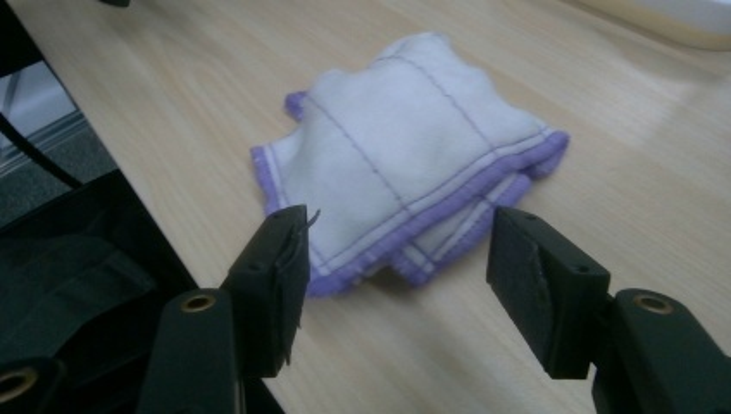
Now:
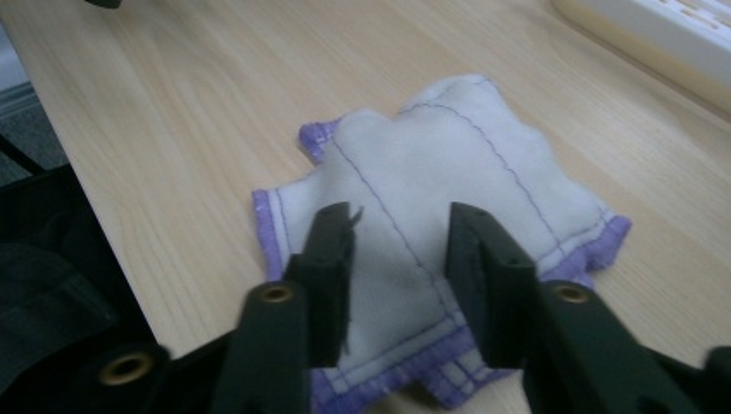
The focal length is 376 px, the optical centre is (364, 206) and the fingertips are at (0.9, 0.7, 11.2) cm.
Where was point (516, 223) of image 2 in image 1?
[454, 135]
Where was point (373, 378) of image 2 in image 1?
[349, 263]
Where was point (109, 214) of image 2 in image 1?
[140, 181]
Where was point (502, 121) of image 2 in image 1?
[444, 61]
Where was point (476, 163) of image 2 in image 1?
[418, 93]
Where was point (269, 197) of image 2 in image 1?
[264, 150]
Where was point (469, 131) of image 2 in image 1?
[415, 72]
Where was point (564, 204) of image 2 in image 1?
[499, 120]
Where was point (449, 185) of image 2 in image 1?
[397, 111]
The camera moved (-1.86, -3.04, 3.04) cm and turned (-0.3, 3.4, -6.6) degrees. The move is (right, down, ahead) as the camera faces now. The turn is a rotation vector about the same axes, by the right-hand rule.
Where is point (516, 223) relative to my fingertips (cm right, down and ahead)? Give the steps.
In image 1: (454, 135)
Lens distortion: small
With the camera's turn undone = (454, 135) rotated by (0.3, -3.4, 6.6) degrees = (438, 143)
Parallax in y = 143 - 223 = -80 px
Pixels from centre = 143 - 206 = -63 px
Depth = (focal length * move down - pixels from centre * move ahead) / parallax = (376 * (-3.04) - (-63) * 3.04) / (-80) = (-1143.04 - (-191.52)) / (-80) = -951.52 / (-80) = 11.9 cm
Right of the camera = (x - centre x) * depth / focal length = (516 - 364) * 11.9 / 376 = 4.8 cm
Down from the camera = (y - centre y) * depth / focal length = (223 - 206) * 11.9 / 376 = 0.5 cm
From the fingertips = (right, down, depth) - fingertips = (4.8, 0.5, 11.9) - (0.9, 0.7, 11.2) = (3.9, -0.2, 0.7) cm
Would closing now pinch that exact spot? maybe
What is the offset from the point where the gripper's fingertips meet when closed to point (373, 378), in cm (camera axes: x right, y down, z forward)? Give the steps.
In image 1: (349, 263)
Lens distortion: small
With the camera's turn undone = (349, 263) rotated by (0.3, -3.4, 6.6) degrees = (320, 258)
Parallax in y = 258 - 378 = -120 px
Pixels from centre = 258 - 206 = 52 px
Depth = (focal length * move down - pixels from centre * move ahead) / parallax = (376 * (-3.04) - 52 * 3.04) / (-120) = (-1143.04 - 158.08) / (-120) = -1301.12 / (-120) = 10.8 cm
Right of the camera = (x - centre x) * depth / focal length = (373 - 364) * 10.8 / 376 = 0.3 cm
Down from the camera = (y - centre y) * depth / focal length = (378 - 206) * 10.8 / 376 = 4.9 cm
From the fingertips = (right, down, depth) - fingertips = (0.3, 4.9, 10.8) - (0.9, 0.7, 11.2) = (-0.6, 4.2, -0.4) cm
Would closing now pinch that exact spot? no
